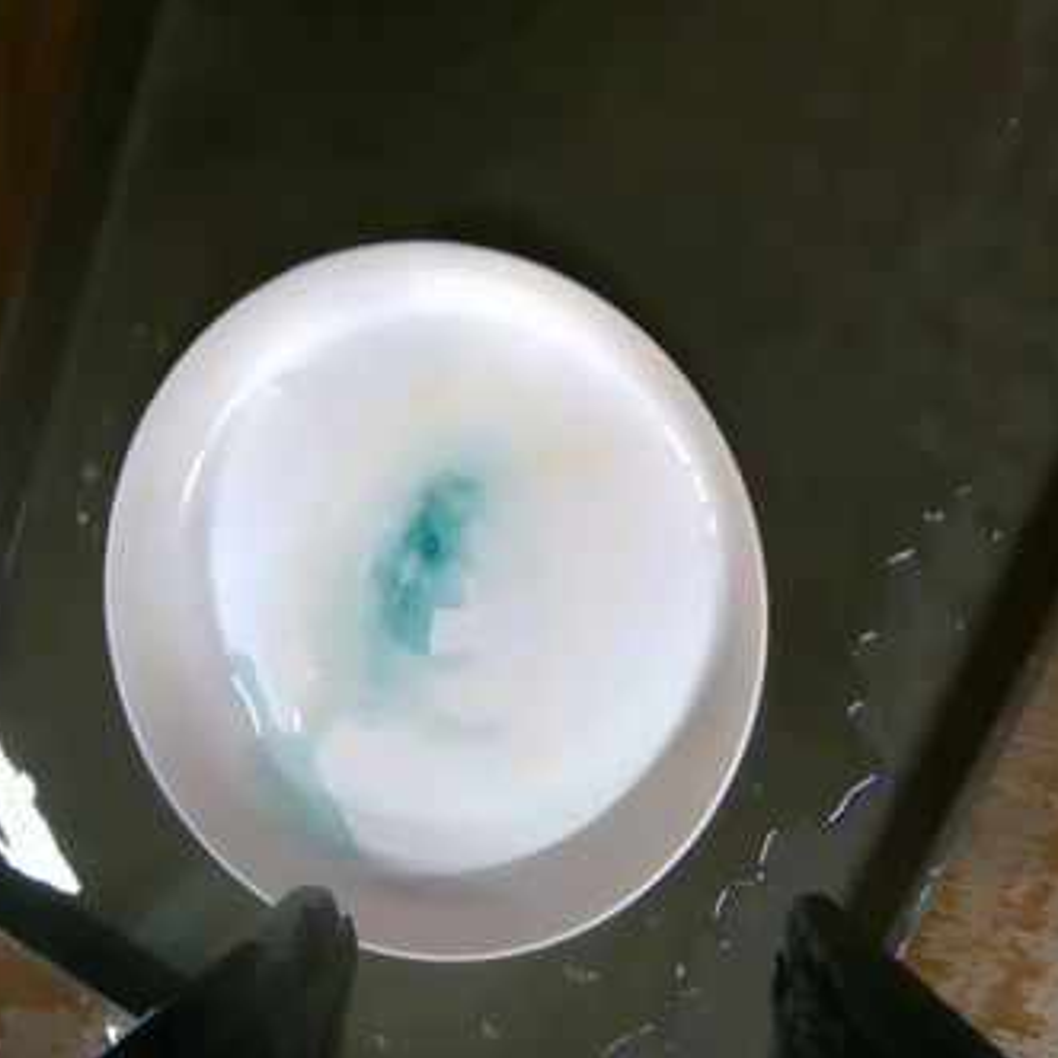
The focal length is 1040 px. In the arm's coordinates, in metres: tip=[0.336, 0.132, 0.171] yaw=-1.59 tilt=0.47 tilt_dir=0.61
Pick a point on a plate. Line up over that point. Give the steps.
Plate: at (439, 596)
Going straight down, the gripper lands at: (756, 667)
Gap right in the picture: about -0.088 m
Gap up in the picture: about 0.014 m
Picture right, in the arm's axes = (cos(yaw), sin(yaw)) = (cos(-1.59), sin(-1.59)) = (-0.019, -1.000)
Picture up, in the arm's axes = (-sin(yaw), cos(yaw)) = (1.000, -0.019)
Move = gap right * picture right + gap up * picture up = -0.088 * (-0.019, -1.000) + 0.014 * (1.000, -0.019) = (0.016, 0.088) m
Goal = tip + move = (0.336, 0.132) + (0.016, 0.088) = (0.352, 0.220) m
Distance to move = sqrt(0.016^2 + 0.088^2) = 0.089 m
Lined up already (within 0.02 m)? 0.089 >= 0.02, so no
